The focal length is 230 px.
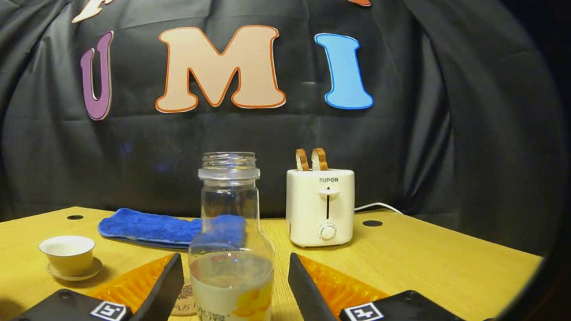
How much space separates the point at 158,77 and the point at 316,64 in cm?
47.8

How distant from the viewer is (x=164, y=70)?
1.739 feet

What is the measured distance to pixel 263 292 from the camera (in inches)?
4.87

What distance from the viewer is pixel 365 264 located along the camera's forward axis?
320 millimetres

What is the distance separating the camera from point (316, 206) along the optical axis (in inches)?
15.60

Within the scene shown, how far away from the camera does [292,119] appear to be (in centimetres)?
60.2

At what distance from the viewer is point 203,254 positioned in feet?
0.39

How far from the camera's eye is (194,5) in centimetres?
53.9

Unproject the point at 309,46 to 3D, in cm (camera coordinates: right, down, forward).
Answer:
(9.3, -39.8, 60.4)

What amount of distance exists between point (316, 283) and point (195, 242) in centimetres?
8.2

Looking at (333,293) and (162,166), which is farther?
(162,166)

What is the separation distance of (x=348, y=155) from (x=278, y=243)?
1.150 feet

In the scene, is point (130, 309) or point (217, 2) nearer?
point (130, 309)

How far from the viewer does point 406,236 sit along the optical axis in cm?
42.8

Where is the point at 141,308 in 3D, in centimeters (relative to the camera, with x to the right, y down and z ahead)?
(-6.0, 7.8, 6.2)

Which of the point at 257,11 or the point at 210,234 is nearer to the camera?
the point at 210,234

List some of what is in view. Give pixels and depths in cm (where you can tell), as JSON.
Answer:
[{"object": "teacup", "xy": [68, 253], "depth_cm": 16.4}, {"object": "white toaster", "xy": [319, 206], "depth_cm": 39.6}, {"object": "clear water bottle", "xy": [230, 253]}]

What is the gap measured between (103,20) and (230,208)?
99.1cm
